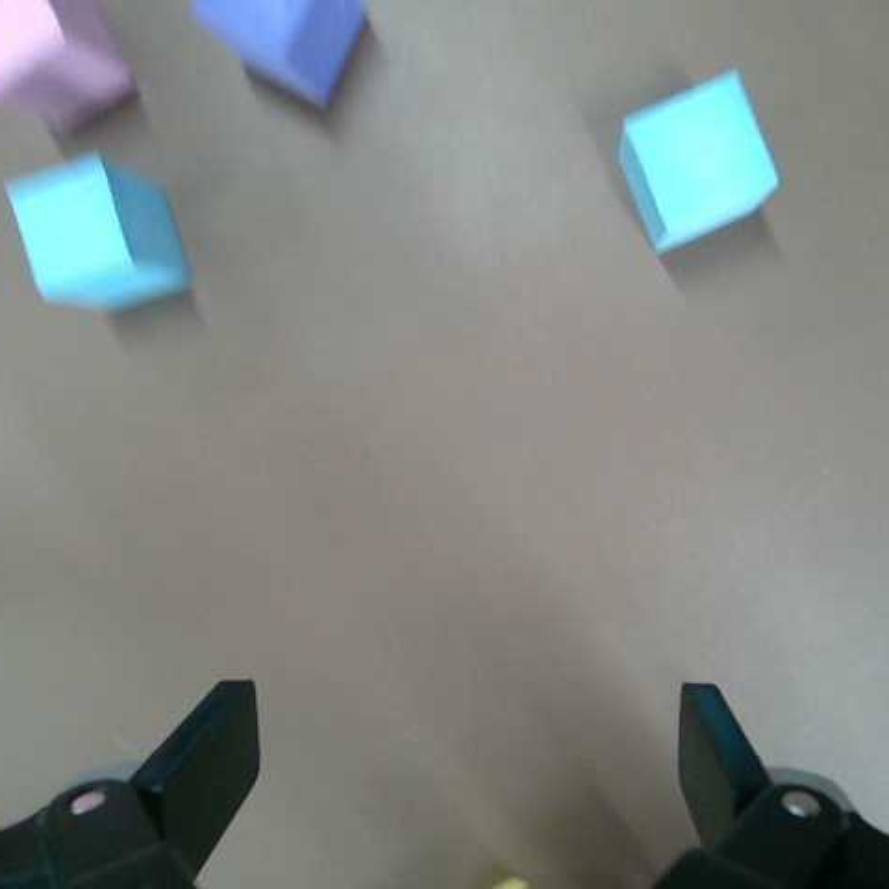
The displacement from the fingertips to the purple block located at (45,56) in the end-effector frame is 0.25 metres left, 0.26 metres up and 0.26 metres forward.
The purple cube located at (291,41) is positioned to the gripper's left.
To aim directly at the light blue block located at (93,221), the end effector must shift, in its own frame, up.
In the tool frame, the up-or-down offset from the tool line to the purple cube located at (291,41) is 0.26 metres up.
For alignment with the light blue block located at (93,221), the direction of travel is left.
